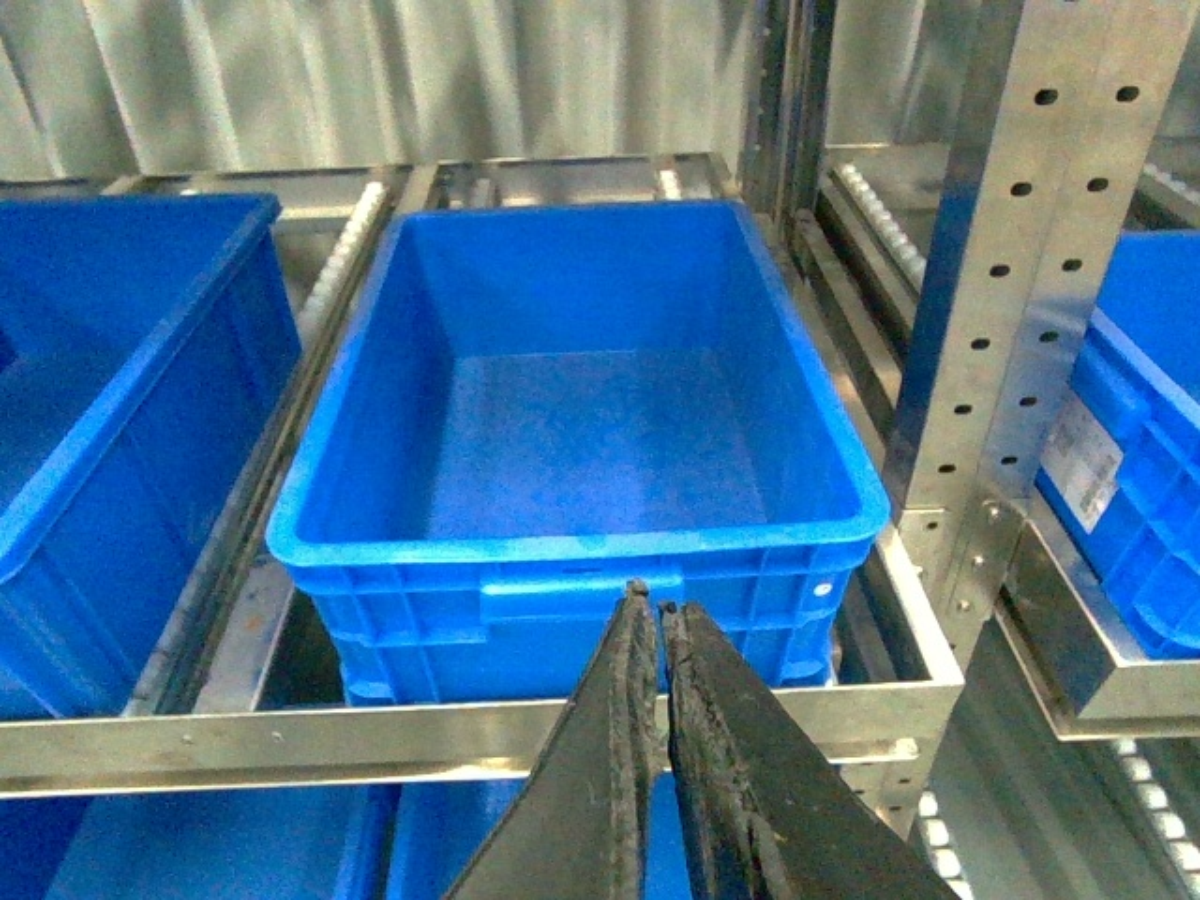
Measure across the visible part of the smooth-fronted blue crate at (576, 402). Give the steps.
Actual size ≈ 31.8 cm
Edges: (295, 464), (855, 438)
Size in pixels = √((855 − 295)² + (464 − 438)²) = 561 px
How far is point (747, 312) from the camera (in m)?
0.658
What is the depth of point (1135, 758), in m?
0.859
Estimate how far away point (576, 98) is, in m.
1.193
